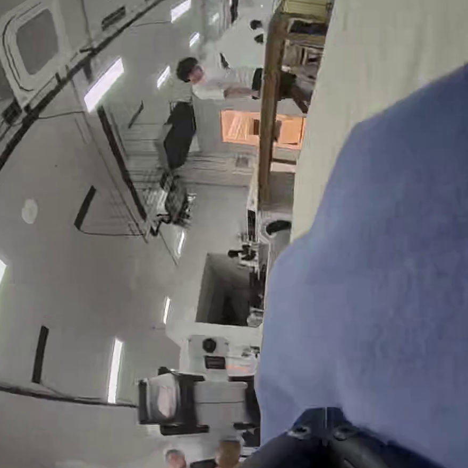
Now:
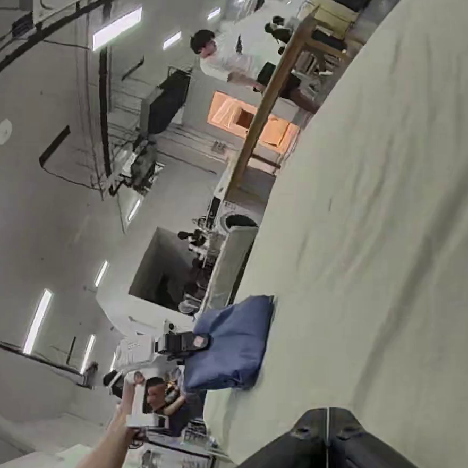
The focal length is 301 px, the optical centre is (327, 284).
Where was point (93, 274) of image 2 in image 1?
[157, 313]
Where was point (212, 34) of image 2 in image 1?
[194, 59]
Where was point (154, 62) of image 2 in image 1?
[154, 103]
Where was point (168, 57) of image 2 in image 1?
[165, 93]
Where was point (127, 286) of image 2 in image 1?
[193, 315]
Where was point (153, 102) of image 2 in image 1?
[165, 139]
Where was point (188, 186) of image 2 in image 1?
[224, 207]
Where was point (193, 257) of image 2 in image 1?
[249, 271]
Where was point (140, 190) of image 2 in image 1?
[180, 224]
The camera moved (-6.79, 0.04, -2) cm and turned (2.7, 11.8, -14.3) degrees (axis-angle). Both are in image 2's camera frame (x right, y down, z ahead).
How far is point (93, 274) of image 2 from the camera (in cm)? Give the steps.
Match in image 1: (157, 313)
Lens distortion: too large to triangulate
Estimated depth ≈ 591.1 cm
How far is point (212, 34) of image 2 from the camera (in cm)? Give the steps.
Match in image 1: (194, 59)
Lens distortion: too large to triangulate
Estimated depth ≈ 197.7 cm
